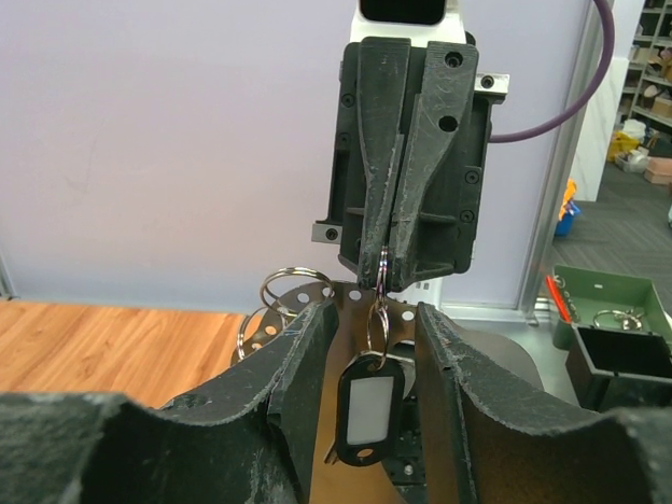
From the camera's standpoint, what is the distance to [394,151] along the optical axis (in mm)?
181

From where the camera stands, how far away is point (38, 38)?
2.431ft

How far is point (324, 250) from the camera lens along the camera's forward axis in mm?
872

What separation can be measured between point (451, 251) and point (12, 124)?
2.824 feet

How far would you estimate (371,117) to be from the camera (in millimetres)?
190

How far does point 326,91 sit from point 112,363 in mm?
539

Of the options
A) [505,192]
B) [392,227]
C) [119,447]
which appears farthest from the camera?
[505,192]

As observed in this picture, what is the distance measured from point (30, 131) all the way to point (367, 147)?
2.715 ft

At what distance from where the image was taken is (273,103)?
758 millimetres

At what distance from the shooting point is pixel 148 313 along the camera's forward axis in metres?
0.86

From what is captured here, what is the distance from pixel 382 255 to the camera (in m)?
0.16

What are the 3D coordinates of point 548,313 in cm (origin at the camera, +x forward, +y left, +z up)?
(86.8, -41.2, -12.0)

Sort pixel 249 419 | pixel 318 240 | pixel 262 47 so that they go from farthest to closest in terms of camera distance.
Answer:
pixel 262 47 > pixel 318 240 > pixel 249 419

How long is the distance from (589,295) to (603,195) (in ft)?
12.04

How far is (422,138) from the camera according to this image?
0.597ft

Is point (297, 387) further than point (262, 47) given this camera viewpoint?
No

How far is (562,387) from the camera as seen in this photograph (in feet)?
2.29

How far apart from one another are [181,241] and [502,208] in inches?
23.08

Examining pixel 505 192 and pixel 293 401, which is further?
pixel 505 192

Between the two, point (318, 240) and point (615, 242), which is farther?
point (615, 242)

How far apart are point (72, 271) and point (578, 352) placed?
36.03 inches

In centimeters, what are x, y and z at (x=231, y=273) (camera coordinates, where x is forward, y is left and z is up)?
(90.8, 19.8, -4.0)

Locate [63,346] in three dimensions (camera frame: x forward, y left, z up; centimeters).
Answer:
(77.4, 43.4, -15.1)
